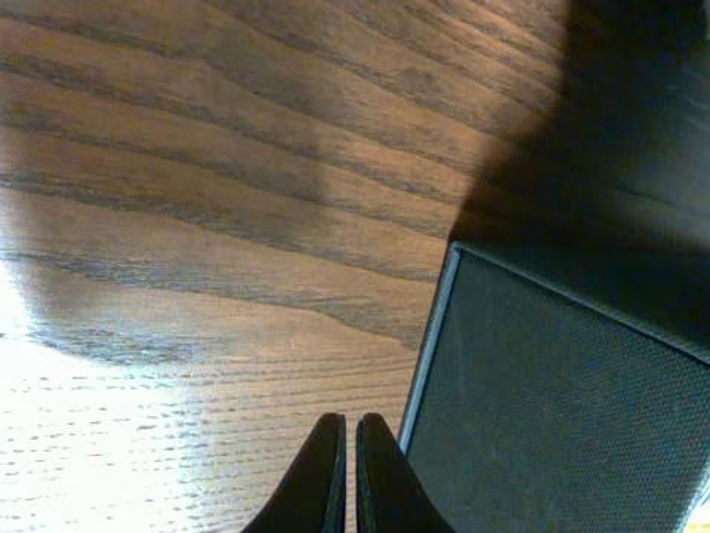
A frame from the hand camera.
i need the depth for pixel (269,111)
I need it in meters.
That's 0.109 m.
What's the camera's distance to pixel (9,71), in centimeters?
Its depth is about 8.5 cm.
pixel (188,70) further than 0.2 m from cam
nope
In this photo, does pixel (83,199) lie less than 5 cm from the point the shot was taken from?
nope
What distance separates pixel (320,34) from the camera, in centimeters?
Around 10.8 cm.
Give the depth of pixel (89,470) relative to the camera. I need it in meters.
About 0.119 m.
